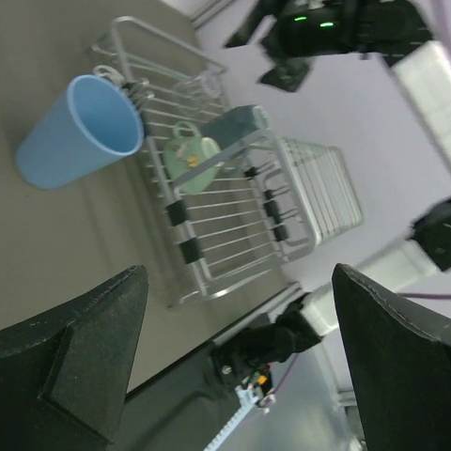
If the image were flipped top to bottom before planning, on which side, left or right, would the blue tumbler appear?
Answer:
left
Which thirds line could the blue tumbler reach without crossing the centre of the frame: left or right?
Answer:
left
Would shifting the gripper to the left, as the camera sees it, shrink its sideways misalignment with the light green mug?
Answer:
yes
To bring the camera into contact with one of the light green mug or the blue tumbler, which needs more travel?
Answer:
the light green mug
